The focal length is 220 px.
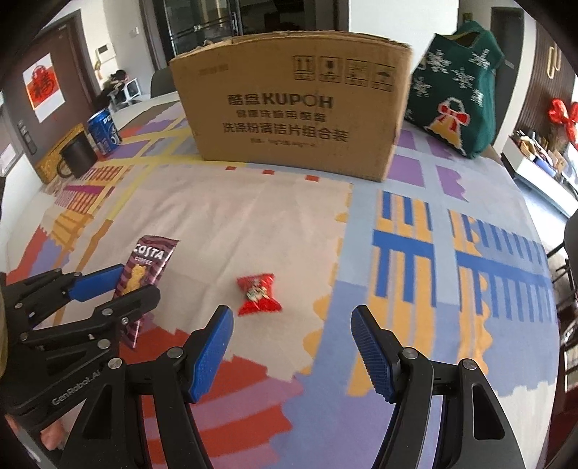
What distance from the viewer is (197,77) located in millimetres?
158

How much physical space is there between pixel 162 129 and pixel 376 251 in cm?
47.2

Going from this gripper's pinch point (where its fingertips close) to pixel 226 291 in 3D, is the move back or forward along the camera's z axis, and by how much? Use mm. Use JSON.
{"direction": "forward", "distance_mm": 36}

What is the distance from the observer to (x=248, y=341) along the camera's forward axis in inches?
5.65

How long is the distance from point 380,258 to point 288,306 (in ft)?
0.276

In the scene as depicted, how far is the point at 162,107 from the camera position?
0.495 meters

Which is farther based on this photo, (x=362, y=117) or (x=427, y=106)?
(x=427, y=106)

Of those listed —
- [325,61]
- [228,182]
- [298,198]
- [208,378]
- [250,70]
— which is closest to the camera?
[208,378]

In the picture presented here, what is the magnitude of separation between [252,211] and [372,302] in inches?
5.30

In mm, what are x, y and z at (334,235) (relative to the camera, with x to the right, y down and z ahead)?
(36, -11, 188)

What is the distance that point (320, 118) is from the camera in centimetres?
17.6

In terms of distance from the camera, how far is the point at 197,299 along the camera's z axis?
0.531ft

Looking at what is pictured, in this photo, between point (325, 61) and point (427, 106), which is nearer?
point (325, 61)

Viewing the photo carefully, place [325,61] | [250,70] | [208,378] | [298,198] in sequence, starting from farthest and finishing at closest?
1. [298,198]
2. [250,70]
3. [325,61]
4. [208,378]

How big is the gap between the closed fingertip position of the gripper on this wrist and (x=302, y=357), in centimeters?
3.7

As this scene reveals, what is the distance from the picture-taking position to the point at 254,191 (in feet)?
0.734

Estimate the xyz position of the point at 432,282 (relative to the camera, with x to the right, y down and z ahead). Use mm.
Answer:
(116, 28, 158)

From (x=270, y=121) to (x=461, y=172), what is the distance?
26.7 centimetres

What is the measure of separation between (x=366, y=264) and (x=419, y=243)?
2.31 inches

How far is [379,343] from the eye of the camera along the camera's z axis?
0.080 m

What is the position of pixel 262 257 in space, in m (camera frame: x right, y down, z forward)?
(-0.024, 0.007, 0.180)

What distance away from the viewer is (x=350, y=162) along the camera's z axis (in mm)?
212

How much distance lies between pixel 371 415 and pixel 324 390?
3.8cm

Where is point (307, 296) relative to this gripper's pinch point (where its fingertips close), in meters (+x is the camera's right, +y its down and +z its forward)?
(0.010, -0.002, 0.031)

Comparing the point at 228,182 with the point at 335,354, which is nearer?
the point at 335,354

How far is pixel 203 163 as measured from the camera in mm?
262

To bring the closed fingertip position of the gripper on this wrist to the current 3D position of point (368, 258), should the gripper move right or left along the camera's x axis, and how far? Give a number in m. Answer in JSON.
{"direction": "right", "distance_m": 0.061}
